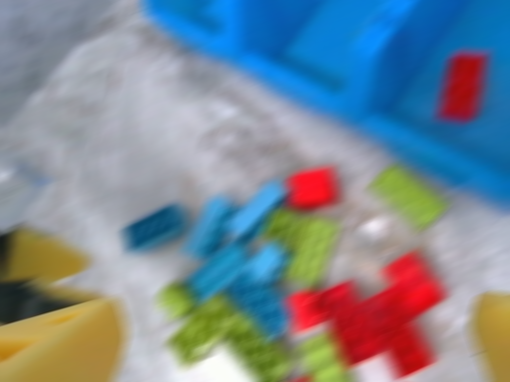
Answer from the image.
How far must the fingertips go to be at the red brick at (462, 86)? ~31.1 cm
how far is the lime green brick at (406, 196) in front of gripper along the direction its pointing ~22.4 cm
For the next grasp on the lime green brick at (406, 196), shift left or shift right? Right
